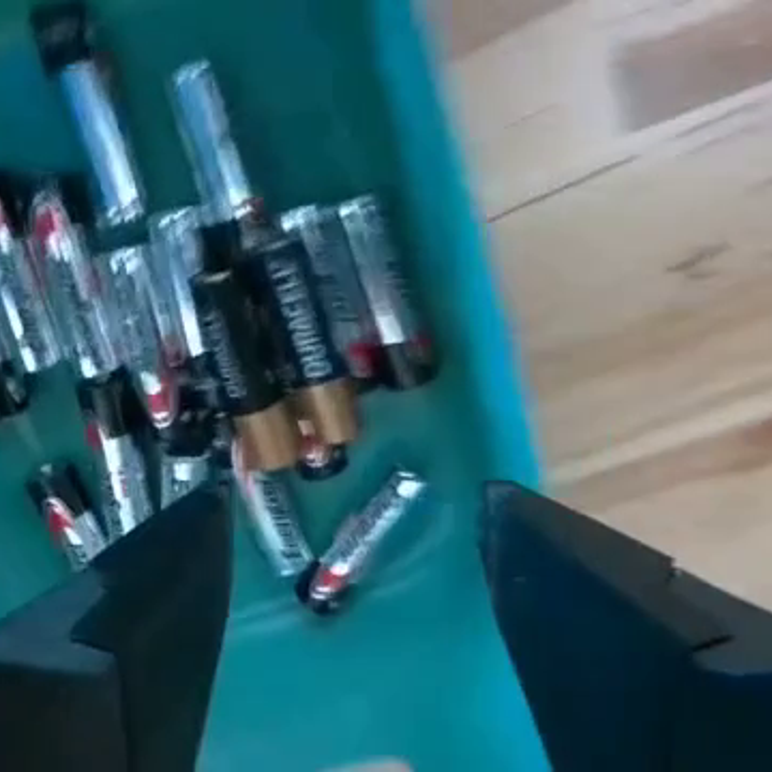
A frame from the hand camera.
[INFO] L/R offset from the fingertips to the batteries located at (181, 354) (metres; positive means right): -0.040
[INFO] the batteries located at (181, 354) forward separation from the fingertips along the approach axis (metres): 0.066
